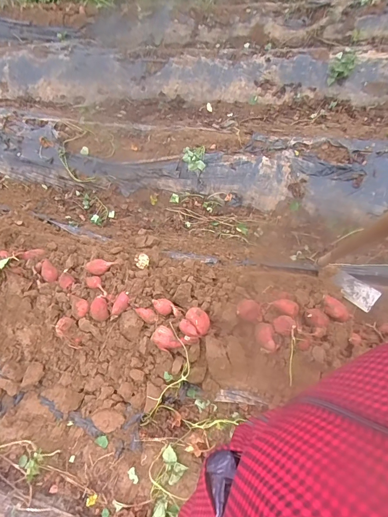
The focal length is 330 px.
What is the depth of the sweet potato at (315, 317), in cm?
132.1
